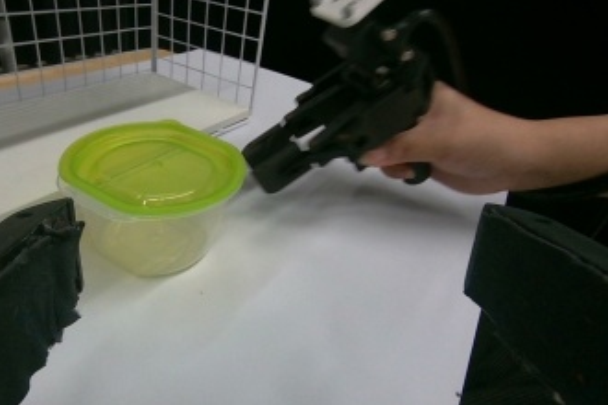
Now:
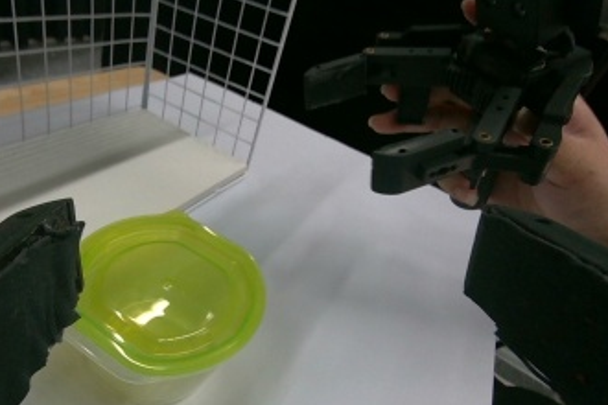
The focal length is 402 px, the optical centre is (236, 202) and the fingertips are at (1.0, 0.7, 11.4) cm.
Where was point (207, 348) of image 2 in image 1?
[189, 200]
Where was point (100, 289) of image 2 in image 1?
[96, 167]
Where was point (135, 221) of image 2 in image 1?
[132, 126]
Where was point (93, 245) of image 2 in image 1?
[91, 139]
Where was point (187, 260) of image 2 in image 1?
[176, 153]
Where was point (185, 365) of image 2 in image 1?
[166, 207]
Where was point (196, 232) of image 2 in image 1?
[186, 134]
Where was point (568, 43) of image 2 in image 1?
out of view
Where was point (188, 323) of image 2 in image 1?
[174, 189]
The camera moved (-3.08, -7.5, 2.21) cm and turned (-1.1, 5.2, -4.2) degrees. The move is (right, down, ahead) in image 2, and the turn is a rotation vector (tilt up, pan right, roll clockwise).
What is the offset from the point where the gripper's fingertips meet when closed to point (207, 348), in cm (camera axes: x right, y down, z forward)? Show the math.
Same point in image 1: (189, 200)
Lens distortion: small
With the camera's turn undone = (189, 200) rotated by (1.1, -5.2, 4.2) degrees = (152, 187)
Parallax in y = 187 − 348 = -161 px
Pixels from centre = 187 − 202 = -15 px
Depth = (focal length × move down − pixels from centre × move ahead) ÷ parallax = (402 × (-7.5) − (-15) × 2.21) ÷ (-161) = (-3015 − (-33.15)) ÷ (-161) = -2981.85 ÷ (-161) = 18.5 cm
Right of the camera = (x − centre x) × depth ÷ focal length = (207 − 236) × 18.5 ÷ 402 = -1.3 cm
Down from the camera = (y − centre y) × depth ÷ focal length = (348 − 202) × 18.5 ÷ 402 = 6.7 cm
Offset = (right, down, depth) − fingertips = (-1.3, 6.7, 18.5) − (1.0, 0.7, 11.4) = (-2.3, 6.0, 7.1) cm
Would the fingertips close on that exact spot? no
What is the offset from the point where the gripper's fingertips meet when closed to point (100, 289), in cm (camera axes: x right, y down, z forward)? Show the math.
Same point in image 1: (96, 167)
Lens distortion: small
With the camera's turn undone = (96, 167) rotated by (1.1, -5.2, 4.2) degrees = (57, 146)
Parallax in y = 146 − 289 = -143 px
Pixels from centre = 146 − 202 = -56 px
Depth = (focal length × move down − pixels from centre × move ahead) ÷ parallax = (402 × (-7.5) − (-56) × 2.21) ÷ (-143) = (-3015 − (-123.76)) ÷ (-143) = -2891.24 ÷ (-143) = 20.2 cm
Right of the camera = (x − centre x) × depth ÷ focal length = (100 − 236) × 20.2 ÷ 402 = -6.8 cm
Down from the camera = (y − centre y) × depth ÷ focal length = (289 − 202) × 20.2 ÷ 402 = 4.4 cm
Offset = (right, down, depth) − fingertips = (-6.8, 4.4, 20.2) − (1.0, 0.7, 11.4) = (-7.8, 3.7, 8.8) cm
Would the fingertips close on that exact spot? no
